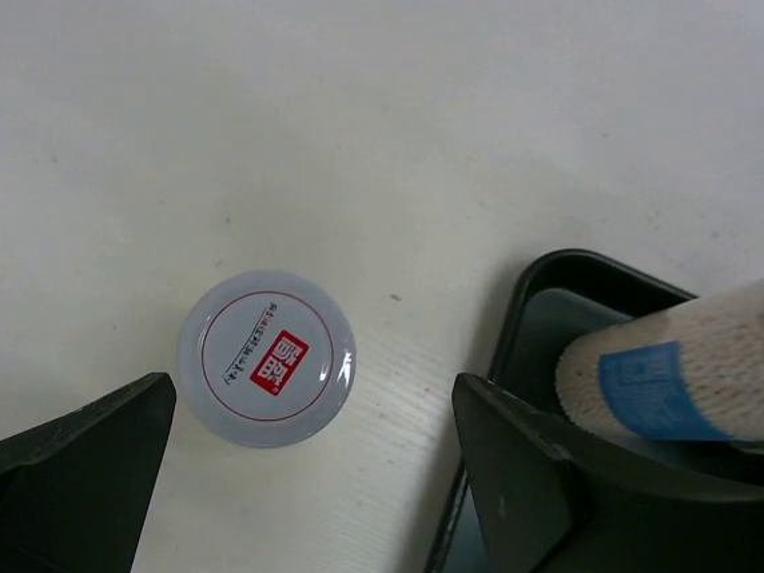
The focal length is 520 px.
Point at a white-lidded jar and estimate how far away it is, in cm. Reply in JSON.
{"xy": [266, 357], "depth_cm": 17.8}
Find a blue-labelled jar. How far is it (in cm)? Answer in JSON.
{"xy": [672, 381], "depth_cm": 20.3}
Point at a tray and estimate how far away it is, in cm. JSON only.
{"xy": [538, 287], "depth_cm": 29.3}
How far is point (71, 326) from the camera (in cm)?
26.2
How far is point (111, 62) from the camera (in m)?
0.29
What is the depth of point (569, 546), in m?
0.08
